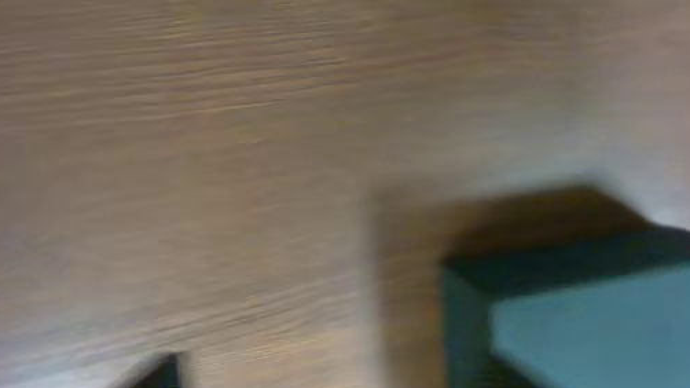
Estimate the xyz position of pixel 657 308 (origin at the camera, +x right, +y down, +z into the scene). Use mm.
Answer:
(212, 78, 301)

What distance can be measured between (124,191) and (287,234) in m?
0.12

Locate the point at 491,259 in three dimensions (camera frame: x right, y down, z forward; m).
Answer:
(0.115, 0.052, 0.351)

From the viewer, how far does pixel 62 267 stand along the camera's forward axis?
0.30 meters

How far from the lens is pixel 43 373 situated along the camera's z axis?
0.999 ft

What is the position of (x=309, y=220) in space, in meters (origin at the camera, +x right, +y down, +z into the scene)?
(-0.026, 0.020, 0.329)

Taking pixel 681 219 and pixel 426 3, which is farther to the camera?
pixel 681 219

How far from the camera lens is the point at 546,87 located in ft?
1.16

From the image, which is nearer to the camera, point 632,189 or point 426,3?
point 426,3

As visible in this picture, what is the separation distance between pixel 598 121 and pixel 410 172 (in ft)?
0.54

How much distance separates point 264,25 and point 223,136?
0.08 metres

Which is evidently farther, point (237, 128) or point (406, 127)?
point (406, 127)

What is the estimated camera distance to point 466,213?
0.35m

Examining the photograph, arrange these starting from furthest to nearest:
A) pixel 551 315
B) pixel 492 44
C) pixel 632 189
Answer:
pixel 632 189 > pixel 492 44 > pixel 551 315

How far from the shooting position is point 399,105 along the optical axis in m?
0.33

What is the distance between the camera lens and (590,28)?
13.90 inches

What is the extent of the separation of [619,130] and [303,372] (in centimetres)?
32.3

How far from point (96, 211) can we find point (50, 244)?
0.04 metres

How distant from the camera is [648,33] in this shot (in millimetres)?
364

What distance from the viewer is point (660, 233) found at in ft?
1.22

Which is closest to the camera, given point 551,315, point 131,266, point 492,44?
point 551,315

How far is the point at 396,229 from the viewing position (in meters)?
0.34

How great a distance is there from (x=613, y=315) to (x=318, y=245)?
20.7cm
